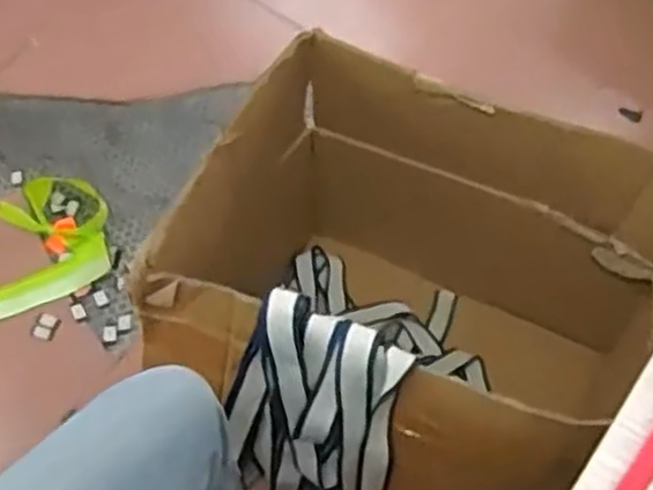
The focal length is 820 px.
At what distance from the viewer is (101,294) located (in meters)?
1.35

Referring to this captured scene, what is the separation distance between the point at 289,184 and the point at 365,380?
464mm

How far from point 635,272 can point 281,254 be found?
55.3 centimetres

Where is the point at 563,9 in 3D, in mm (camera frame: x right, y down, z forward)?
(516, -512, 1780)

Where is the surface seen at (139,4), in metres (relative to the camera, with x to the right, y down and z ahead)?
(-0.423, -0.545, 1.892)

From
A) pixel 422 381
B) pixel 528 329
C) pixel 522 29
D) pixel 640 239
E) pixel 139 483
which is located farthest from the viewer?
pixel 522 29

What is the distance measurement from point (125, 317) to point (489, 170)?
0.64 metres

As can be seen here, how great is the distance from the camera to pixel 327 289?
1364mm

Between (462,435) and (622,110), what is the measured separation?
0.91 meters

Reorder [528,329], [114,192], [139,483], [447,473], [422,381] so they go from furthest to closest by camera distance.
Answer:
[114,192]
[528,329]
[447,473]
[422,381]
[139,483]

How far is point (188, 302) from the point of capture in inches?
33.74

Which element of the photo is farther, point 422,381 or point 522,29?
point 522,29

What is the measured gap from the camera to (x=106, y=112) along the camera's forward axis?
1.52 metres

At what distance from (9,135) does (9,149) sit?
3.0 cm

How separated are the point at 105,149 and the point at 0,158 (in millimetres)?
187

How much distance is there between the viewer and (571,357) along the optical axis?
1221 mm

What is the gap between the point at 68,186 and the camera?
145.3 centimetres

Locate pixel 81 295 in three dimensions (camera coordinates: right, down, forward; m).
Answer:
(-0.400, 0.082, 1.357)

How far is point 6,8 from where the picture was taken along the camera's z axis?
73.95 inches

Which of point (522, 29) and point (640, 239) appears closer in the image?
point (640, 239)

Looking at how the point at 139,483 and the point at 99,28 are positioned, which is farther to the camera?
the point at 99,28

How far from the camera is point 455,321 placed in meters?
1.31

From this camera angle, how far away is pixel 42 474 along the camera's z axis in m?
0.63
